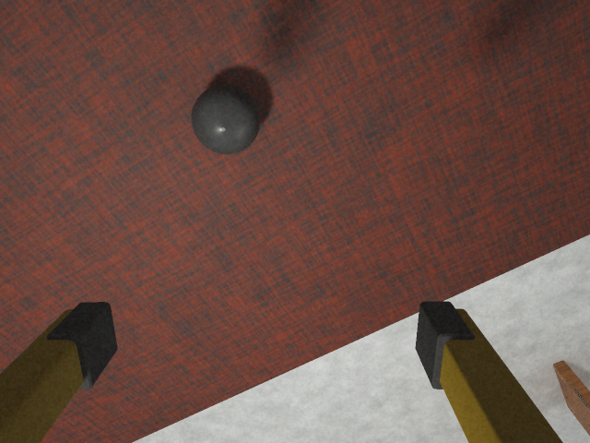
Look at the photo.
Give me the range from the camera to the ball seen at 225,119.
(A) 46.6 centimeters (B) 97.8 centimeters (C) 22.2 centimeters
(C)

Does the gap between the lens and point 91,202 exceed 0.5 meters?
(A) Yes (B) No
(B)

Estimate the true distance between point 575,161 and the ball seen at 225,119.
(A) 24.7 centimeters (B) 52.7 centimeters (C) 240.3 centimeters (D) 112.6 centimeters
(A)

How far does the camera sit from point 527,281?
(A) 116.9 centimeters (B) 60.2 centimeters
(A)

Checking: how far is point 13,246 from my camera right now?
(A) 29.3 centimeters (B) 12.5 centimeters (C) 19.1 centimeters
(A)

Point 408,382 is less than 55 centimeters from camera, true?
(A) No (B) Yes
(A)

